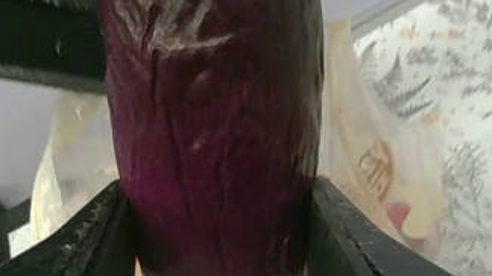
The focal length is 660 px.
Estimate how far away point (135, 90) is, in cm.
11.7
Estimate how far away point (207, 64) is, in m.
0.11
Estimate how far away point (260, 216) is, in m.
0.13
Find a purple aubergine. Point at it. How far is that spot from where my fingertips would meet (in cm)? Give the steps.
Where the fingertips would meet: pixel (219, 196), depth ≈ 14.9 cm
Purple aubergine: pixel (211, 47), depth ≈ 11.0 cm
Ahead = object depth - fingertip depth = 11.0 - 14.9 = -3.9 cm
Right of the fingertips ≈ -0.1 cm
Down from the fingertips ≈ -2.9 cm
Distance = √(ahead² + right² + down²) = √((-3.9)² + (-0.1)² + (-2.9)²) = 4.9 cm
